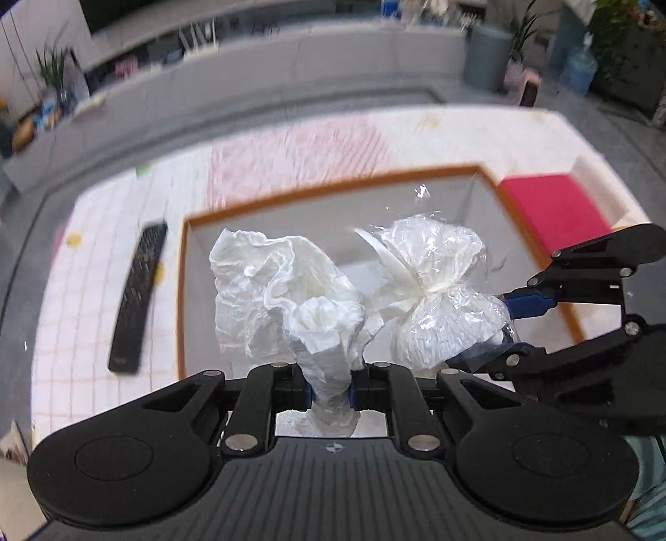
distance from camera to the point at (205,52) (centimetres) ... 116
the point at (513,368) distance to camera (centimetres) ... 12
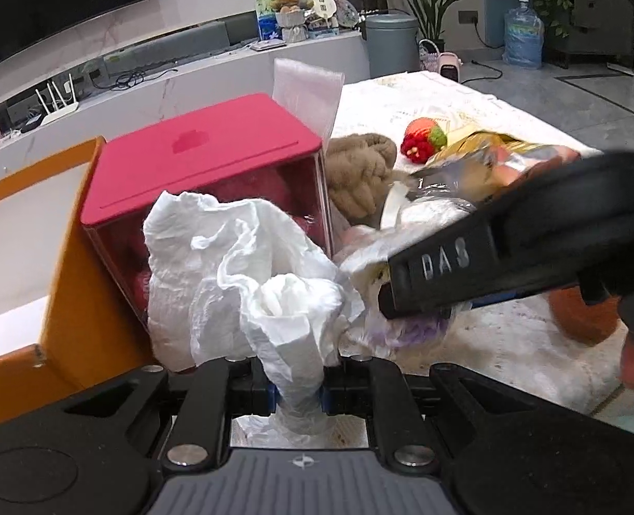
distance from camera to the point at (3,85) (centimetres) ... 130
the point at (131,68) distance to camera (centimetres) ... 159
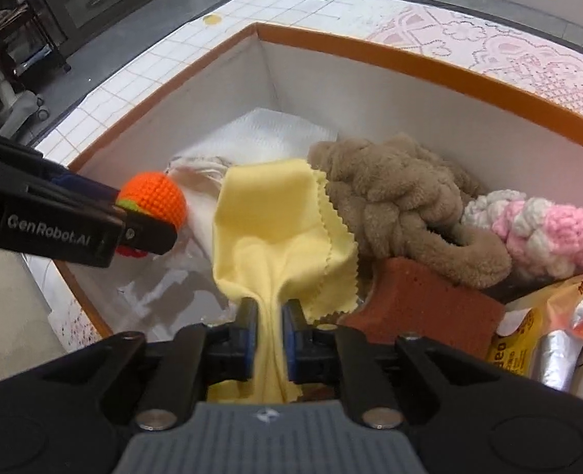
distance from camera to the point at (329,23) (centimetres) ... 47
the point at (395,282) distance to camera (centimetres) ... 16
